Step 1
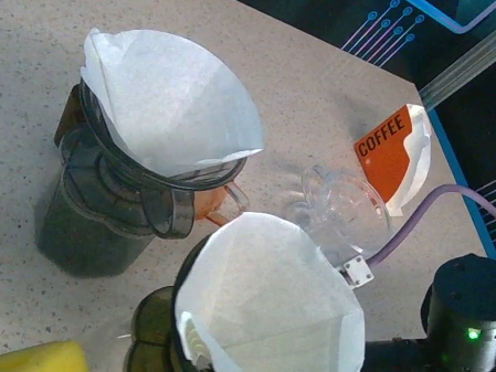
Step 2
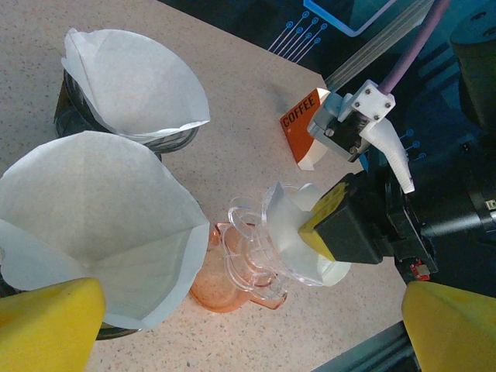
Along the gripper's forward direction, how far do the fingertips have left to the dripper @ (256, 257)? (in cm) 16.5 cm
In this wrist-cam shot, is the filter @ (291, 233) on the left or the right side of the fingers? Right
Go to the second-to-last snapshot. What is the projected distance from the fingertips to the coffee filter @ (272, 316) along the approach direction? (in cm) 11.7 cm
